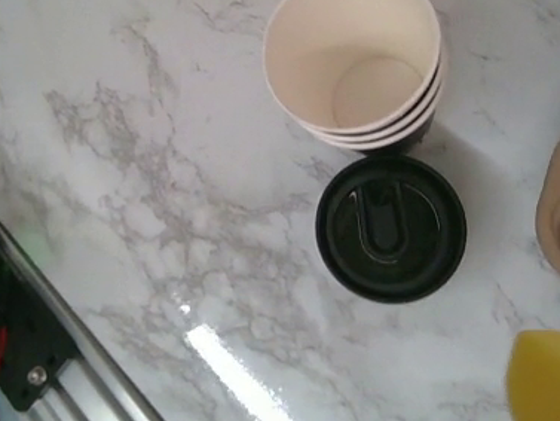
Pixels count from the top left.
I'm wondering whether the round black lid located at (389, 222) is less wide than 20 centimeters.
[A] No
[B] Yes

B

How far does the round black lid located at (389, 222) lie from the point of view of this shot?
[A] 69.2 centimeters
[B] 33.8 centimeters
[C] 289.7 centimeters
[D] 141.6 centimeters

B

